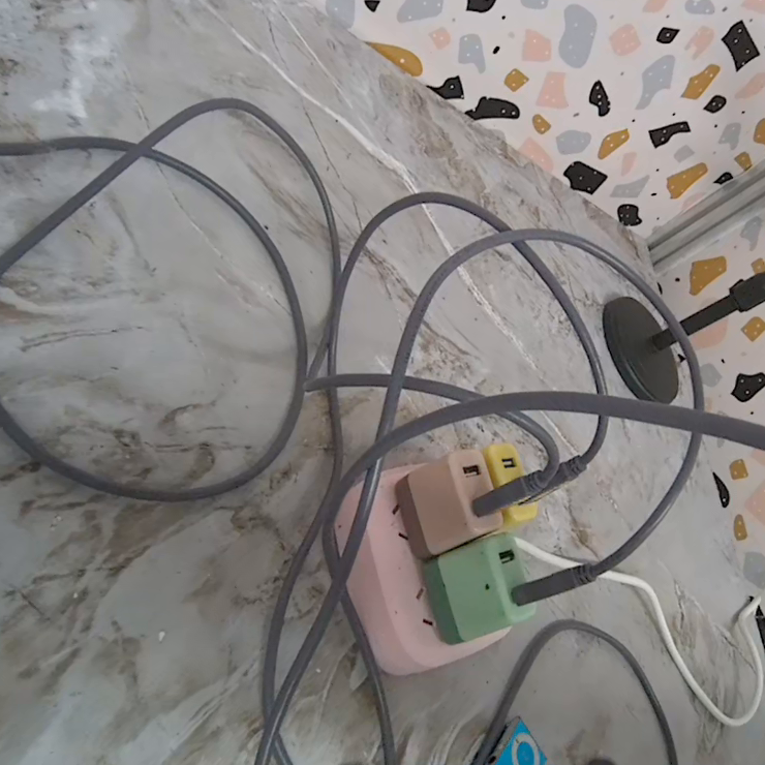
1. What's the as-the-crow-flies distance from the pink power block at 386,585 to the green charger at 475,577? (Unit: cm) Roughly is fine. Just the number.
4
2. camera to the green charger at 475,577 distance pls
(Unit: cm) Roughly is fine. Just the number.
33
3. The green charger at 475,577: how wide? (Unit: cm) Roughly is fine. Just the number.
5
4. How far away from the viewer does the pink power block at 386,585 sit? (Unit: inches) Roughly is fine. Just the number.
13
